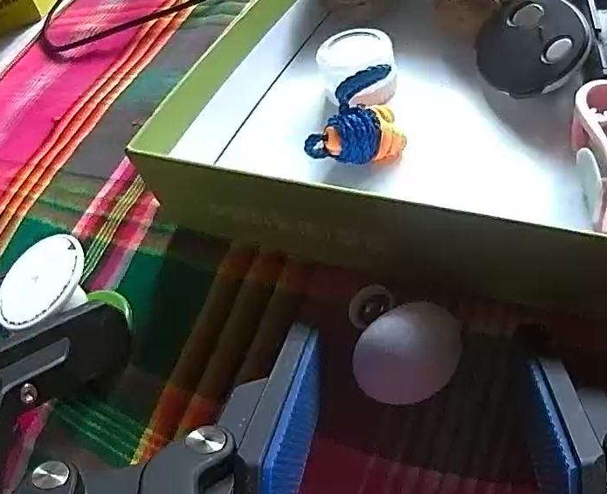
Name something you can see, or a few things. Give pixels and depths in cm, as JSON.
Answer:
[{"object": "shallow green box", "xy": [503, 246], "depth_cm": 10.6}, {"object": "small white ball", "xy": [408, 349], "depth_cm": 10.9}]

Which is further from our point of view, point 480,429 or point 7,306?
point 7,306

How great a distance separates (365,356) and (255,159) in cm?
9.4

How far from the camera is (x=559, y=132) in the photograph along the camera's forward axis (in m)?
0.154

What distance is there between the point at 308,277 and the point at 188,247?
45mm

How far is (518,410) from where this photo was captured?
111 mm

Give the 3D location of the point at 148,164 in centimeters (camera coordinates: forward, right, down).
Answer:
(15.1, -4.6, -2.3)

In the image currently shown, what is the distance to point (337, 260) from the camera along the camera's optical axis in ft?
0.479

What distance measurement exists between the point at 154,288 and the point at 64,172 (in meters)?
0.093

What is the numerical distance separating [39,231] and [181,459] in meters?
0.162

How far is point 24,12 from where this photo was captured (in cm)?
36.5

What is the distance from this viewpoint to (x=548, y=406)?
0.084m

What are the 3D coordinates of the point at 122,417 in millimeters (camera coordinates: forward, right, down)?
(145, -54, 49)

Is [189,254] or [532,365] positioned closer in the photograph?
[532,365]

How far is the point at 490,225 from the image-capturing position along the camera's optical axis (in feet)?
0.338

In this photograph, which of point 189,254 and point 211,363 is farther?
point 189,254

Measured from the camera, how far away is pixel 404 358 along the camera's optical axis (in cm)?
10.9

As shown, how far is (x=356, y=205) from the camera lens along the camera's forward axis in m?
0.119
